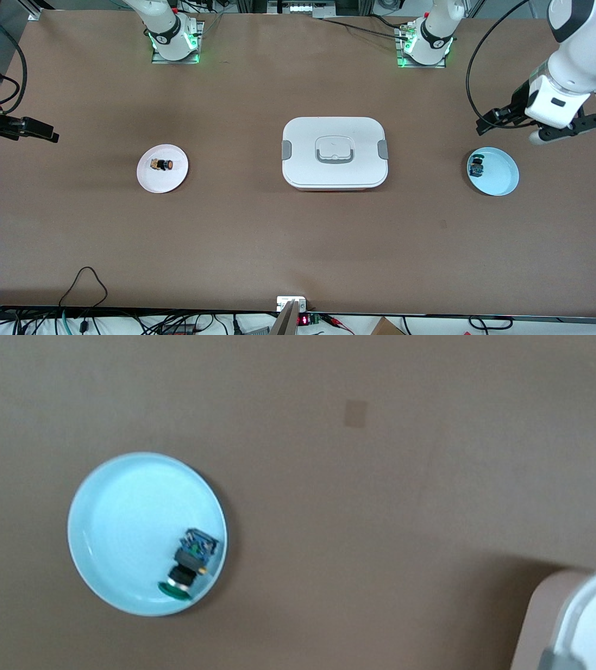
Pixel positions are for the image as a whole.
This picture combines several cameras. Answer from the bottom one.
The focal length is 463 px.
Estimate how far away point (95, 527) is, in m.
0.538
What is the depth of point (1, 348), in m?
0.524
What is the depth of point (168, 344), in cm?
51.5
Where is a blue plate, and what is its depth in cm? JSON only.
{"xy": [125, 516], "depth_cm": 53.8}
